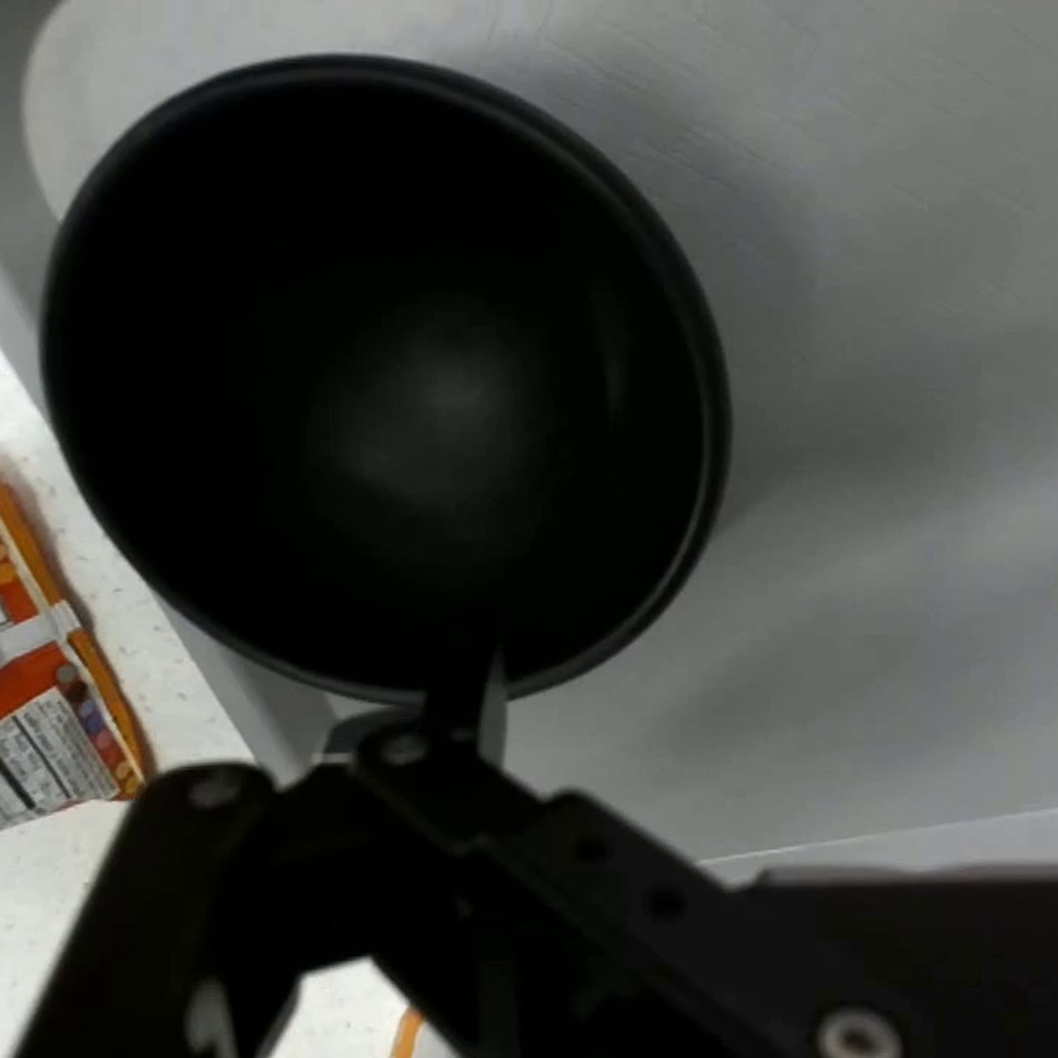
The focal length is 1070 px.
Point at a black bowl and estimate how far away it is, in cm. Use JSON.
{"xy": [382, 369], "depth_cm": 23.3}
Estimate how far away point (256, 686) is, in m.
0.288
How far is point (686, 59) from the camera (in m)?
0.211
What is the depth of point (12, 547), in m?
0.280
